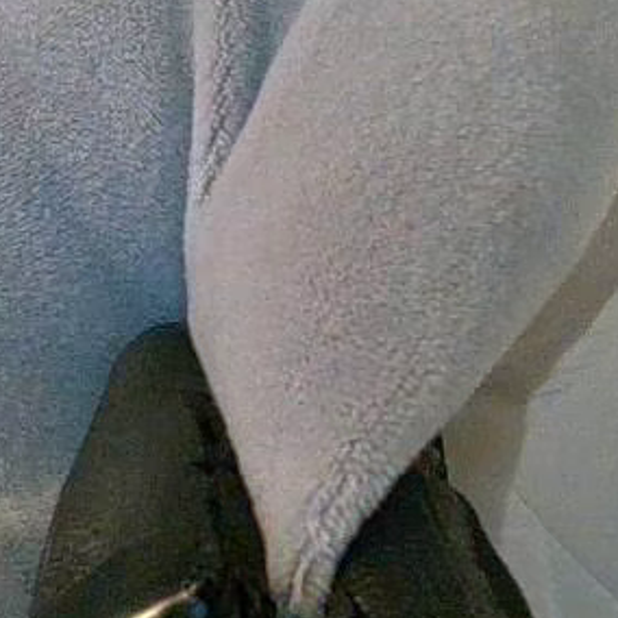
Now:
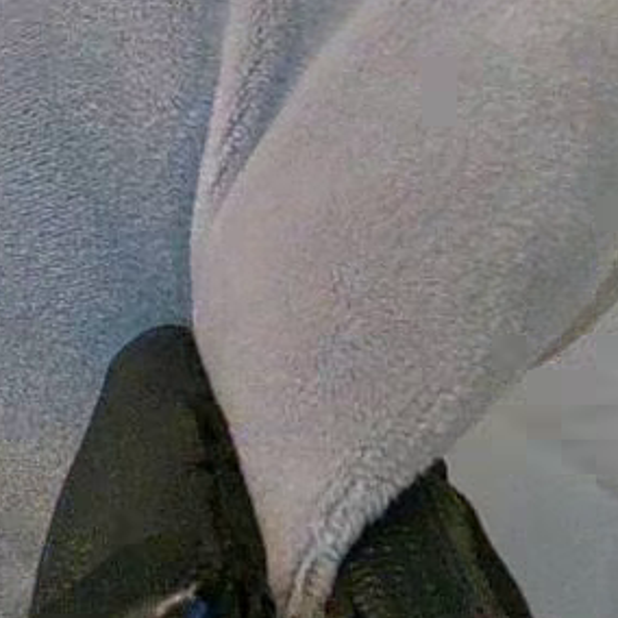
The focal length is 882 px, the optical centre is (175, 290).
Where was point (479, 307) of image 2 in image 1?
moved
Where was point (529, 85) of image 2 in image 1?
moved
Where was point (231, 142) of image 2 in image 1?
moved
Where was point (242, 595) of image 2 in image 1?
on the gripper
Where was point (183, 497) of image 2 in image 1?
on the gripper
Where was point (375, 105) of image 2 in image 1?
moved
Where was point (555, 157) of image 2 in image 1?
moved
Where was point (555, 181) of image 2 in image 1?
moved
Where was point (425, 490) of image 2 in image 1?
on the gripper
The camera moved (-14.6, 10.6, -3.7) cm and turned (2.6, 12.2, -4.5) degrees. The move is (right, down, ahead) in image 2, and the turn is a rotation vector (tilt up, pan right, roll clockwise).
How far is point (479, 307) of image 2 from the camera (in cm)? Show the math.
Match in image 1: it moved, so can't triangulate
Depth ≈ 6.4 cm
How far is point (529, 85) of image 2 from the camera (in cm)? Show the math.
Match in image 1: it moved, so can't triangulate
Depth ≈ 7.1 cm
